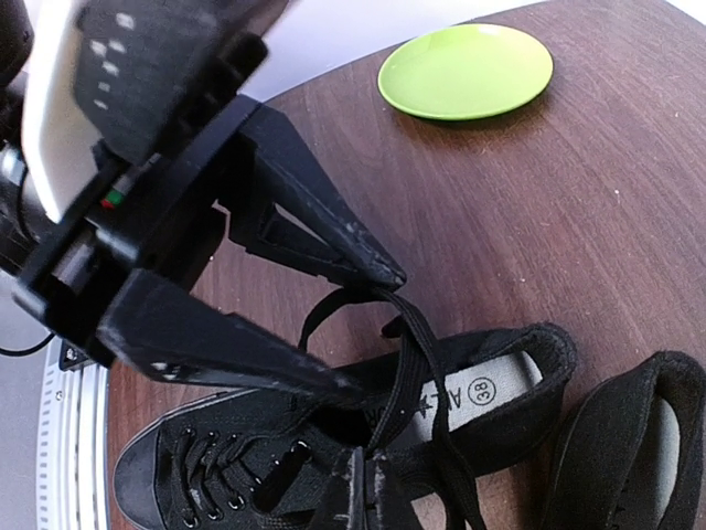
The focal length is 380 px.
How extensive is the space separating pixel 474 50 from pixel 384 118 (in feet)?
0.383

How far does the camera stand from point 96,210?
81mm

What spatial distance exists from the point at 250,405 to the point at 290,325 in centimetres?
6.9

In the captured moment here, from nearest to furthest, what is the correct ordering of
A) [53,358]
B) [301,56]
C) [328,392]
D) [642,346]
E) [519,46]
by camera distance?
[328,392] → [642,346] → [519,46] → [53,358] → [301,56]

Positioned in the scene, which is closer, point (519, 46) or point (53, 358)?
point (519, 46)

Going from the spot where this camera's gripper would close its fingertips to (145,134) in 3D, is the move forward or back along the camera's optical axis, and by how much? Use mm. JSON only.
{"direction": "back", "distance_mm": 35}

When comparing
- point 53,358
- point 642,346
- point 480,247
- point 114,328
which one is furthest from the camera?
point 53,358

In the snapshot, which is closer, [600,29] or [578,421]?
[578,421]

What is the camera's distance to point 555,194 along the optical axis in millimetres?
210

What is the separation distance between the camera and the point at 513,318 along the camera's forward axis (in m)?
0.184

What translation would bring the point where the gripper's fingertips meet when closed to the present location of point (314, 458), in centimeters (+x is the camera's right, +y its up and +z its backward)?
(-1.8, -1.7, -3.2)

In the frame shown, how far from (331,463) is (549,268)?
0.496ft

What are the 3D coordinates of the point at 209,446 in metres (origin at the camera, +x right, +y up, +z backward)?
(-0.072, -0.088, -0.155)

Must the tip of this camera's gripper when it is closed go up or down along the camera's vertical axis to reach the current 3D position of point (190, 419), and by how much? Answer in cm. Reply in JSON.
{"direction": "down", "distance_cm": 2.8}

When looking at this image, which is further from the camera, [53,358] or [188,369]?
[53,358]

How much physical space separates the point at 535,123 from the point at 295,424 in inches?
9.95

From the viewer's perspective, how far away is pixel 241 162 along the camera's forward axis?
117mm

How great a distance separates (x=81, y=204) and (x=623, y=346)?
0.229 metres

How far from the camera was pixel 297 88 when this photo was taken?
0.379m

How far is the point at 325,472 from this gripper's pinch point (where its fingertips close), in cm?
3.8

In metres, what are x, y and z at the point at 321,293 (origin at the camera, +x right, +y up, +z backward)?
(-0.023, -0.019, -0.233)

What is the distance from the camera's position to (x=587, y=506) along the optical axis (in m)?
0.087

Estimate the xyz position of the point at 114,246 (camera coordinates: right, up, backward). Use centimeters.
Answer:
(-6.2, 0.4, -8.1)

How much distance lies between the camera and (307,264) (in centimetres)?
14.6

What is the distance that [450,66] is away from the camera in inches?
11.78

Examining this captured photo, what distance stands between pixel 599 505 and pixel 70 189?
17.9cm

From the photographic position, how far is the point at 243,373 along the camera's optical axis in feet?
0.297
